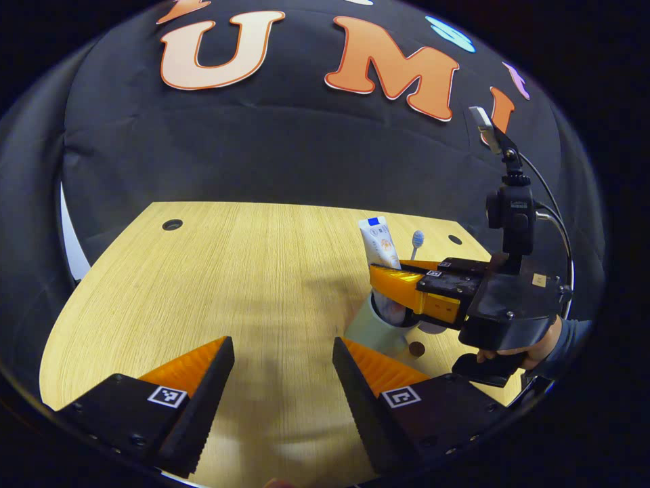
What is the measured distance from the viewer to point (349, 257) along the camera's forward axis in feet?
1.513

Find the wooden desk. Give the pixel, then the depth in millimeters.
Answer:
(229, 285), 340 millimeters

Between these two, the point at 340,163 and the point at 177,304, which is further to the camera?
the point at 340,163

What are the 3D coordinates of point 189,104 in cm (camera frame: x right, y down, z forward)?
(-28.4, -37.1, 32.4)

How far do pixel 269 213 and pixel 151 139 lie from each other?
40.0 centimetres

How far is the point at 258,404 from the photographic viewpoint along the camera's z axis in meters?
0.189

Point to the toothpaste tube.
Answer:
[378, 244]

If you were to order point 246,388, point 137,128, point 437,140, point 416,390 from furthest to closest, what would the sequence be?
1. point 437,140
2. point 137,128
3. point 246,388
4. point 416,390

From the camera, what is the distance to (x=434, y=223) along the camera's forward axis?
0.685 metres

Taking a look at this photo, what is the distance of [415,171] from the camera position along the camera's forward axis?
1.870ft

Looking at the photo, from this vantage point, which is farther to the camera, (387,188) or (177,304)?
(387,188)

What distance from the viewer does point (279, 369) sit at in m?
0.240

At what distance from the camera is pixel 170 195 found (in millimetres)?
479

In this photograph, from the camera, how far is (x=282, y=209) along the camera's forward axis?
0.572m

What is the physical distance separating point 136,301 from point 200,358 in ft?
0.949

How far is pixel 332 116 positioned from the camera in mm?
429

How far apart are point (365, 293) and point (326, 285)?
0.244 feet

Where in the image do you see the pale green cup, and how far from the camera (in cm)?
[366, 332], 24.2 cm

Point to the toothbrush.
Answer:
(418, 237)

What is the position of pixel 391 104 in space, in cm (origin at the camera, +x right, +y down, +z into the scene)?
(18.7, -38.8, 41.9)

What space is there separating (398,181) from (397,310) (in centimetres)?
48.3
